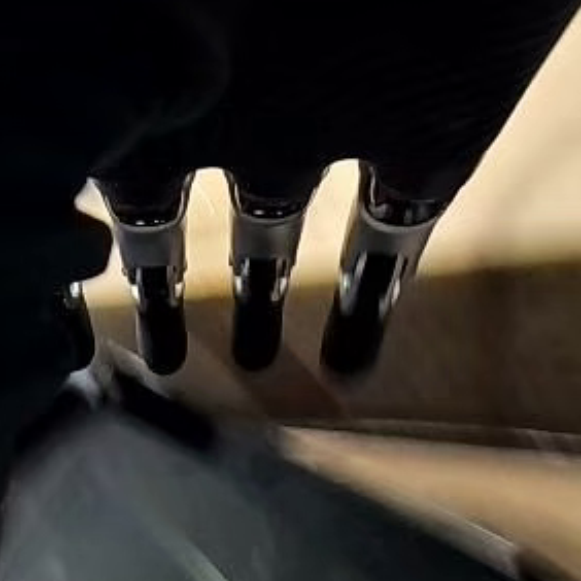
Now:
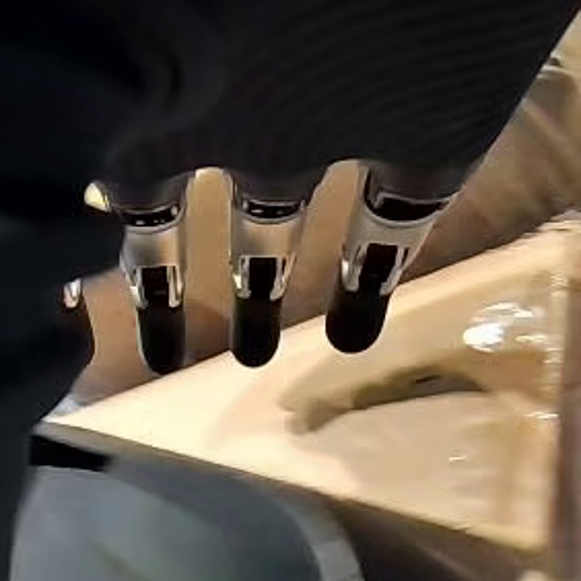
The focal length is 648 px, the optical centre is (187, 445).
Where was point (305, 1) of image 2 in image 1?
on the gripper
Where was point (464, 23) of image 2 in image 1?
on the gripper
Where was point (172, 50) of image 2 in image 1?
on the gripper
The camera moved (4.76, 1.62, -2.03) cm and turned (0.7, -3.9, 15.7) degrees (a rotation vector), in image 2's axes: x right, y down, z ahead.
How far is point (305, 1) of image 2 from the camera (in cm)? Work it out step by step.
In image 1: it moves with the camera, so can't triangulate
Depth by eye ≈ 6.2 cm
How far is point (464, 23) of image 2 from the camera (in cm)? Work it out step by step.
In image 1: it moves with the camera, so can't triangulate
Depth by eye ≈ 6.3 cm
